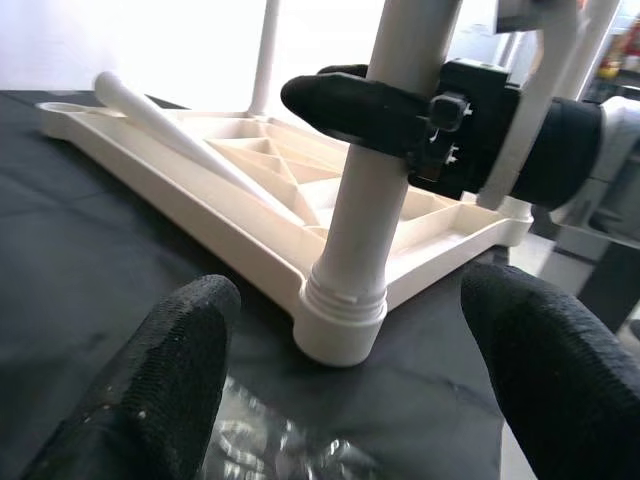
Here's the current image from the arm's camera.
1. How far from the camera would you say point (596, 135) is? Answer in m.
0.168 meters
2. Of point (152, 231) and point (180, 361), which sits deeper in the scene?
point (152, 231)
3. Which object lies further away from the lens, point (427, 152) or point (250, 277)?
point (250, 277)
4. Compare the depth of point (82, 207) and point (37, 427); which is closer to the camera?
point (37, 427)
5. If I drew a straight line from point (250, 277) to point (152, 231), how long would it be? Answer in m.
0.111 meters
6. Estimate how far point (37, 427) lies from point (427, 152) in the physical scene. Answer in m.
0.204 meters
